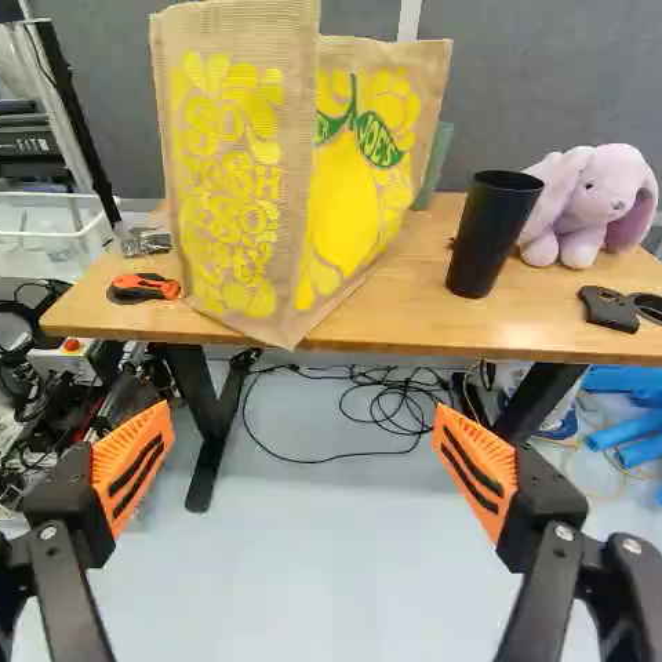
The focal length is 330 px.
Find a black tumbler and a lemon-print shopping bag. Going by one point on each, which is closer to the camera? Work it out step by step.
Black tumbler: pixel (491, 235), depth ≈ 44.6 cm
Lemon-print shopping bag: pixel (235, 181), depth ≈ 33.3 cm
Compare the depths: 33.3 < 44.6
Answer: lemon-print shopping bag
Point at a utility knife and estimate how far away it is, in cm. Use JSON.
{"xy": [144, 288], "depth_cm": 47.1}
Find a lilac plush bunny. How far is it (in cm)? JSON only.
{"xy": [599, 193], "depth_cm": 50.1}
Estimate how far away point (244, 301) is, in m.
0.391
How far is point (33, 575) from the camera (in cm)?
9.4
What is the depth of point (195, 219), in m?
0.368
